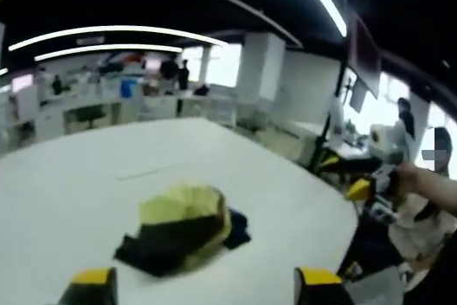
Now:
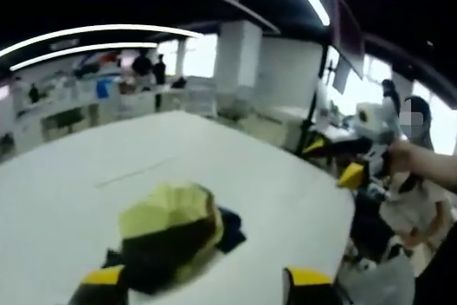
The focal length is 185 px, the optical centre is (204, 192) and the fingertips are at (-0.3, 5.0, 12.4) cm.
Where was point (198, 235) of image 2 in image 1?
[207, 229]
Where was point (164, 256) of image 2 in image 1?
[176, 244]
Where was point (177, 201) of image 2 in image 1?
[192, 198]
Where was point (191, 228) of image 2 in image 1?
[202, 222]
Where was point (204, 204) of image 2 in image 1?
[216, 203]
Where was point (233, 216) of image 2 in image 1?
[241, 217]
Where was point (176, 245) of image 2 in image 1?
[187, 235]
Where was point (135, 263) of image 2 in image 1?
[149, 247]
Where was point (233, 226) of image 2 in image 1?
[240, 226]
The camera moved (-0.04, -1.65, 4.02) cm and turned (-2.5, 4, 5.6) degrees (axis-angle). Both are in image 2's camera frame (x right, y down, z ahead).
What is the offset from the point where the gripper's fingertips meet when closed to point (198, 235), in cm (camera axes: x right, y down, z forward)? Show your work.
Same point in image 1: (207, 229)
Lens distortion: too large to triangulate
Depth ≈ 27.8 cm
Right of the camera ≈ -0.8 cm
Down from the camera ≈ 6.6 cm
Offset = (right, down, depth) - fingertips = (-0.8, 6.6, 27.8) - (-0.3, 5.0, 12.4) = (-0.5, 1.6, 15.4) cm
Would the fingertips close on that exact spot? no
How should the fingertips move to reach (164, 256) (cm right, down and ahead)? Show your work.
Same point in image 1: (176, 244)
Lens distortion: too large to triangulate
Depth ≈ 25.0 cm
Right of the camera ≈ -5.6 cm
Down from the camera ≈ 9.2 cm
Offset = (right, down, depth) - fingertips = (-5.6, 9.2, 25.0) - (-0.3, 5.0, 12.4) = (-5.3, 4.2, 12.6) cm
Would the fingertips close on that exact spot? no
